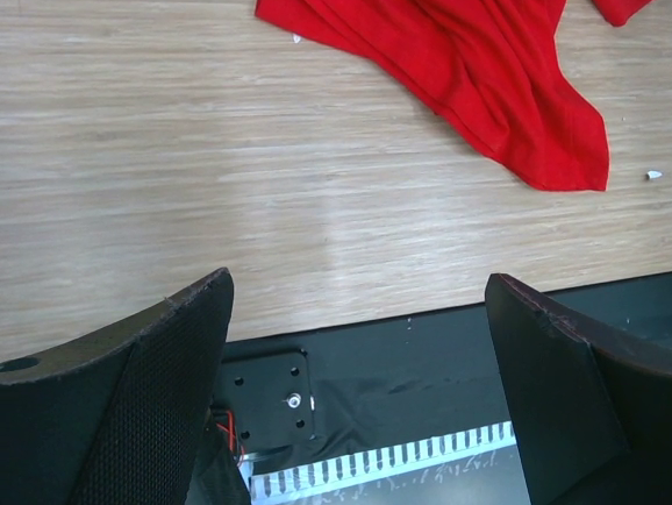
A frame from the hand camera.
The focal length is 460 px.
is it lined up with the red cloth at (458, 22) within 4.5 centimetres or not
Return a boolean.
False
